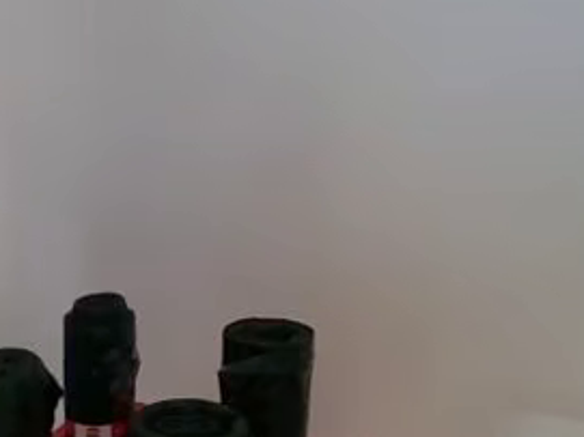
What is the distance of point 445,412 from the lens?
1.871 ft

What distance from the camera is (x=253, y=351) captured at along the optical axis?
41.8cm

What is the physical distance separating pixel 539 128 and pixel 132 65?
0.861 ft

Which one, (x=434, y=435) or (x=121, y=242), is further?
(x=121, y=242)

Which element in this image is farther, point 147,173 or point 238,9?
point 147,173

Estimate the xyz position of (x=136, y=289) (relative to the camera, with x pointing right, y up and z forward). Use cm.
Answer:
(-11.6, -5.3, 62.7)

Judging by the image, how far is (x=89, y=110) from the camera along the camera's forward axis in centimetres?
60.3

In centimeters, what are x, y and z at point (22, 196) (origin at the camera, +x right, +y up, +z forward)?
(-20.7, 1.8, 64.1)

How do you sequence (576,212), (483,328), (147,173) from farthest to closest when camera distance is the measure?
(147,173) > (483,328) > (576,212)

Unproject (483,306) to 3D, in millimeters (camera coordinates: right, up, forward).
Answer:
(117, -56, 543)

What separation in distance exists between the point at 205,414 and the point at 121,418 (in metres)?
0.13

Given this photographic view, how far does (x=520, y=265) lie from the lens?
1.734ft

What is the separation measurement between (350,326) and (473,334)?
0.260 ft

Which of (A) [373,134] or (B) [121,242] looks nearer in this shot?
(A) [373,134]

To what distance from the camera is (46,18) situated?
23.52 inches

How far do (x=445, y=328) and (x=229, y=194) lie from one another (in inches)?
6.53

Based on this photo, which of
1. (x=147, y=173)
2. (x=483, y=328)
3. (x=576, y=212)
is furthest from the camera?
(x=147, y=173)

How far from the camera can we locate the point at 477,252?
53.6 centimetres

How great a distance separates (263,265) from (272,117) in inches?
3.96

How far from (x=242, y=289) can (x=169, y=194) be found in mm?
84

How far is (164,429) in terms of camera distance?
1.081 ft

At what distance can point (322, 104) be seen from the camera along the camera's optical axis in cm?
54.7

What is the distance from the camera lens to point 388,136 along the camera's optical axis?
0.54 metres
